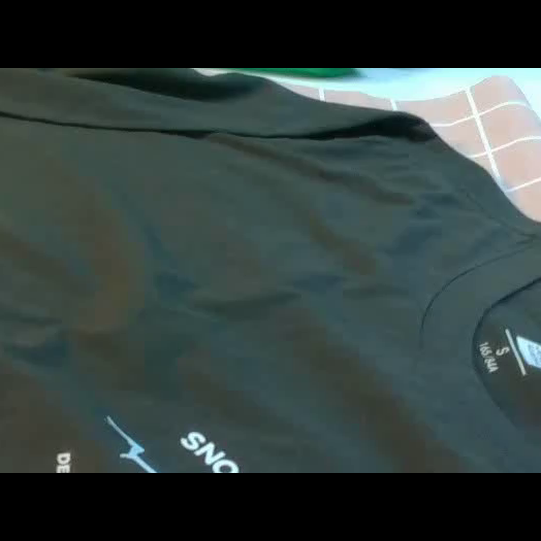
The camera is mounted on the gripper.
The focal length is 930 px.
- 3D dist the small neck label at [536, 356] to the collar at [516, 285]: 0.059 metres
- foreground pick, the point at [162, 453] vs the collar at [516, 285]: The point at [162, 453]
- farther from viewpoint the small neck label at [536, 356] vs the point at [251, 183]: The point at [251, 183]
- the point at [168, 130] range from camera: 0.555 metres
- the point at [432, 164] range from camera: 0.582 metres
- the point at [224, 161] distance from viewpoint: 0.539 metres
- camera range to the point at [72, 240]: 0.438 metres
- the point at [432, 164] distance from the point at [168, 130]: 0.160 metres
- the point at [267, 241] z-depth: 0.475 metres
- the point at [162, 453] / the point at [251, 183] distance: 0.222 metres
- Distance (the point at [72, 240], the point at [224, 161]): 0.130 metres
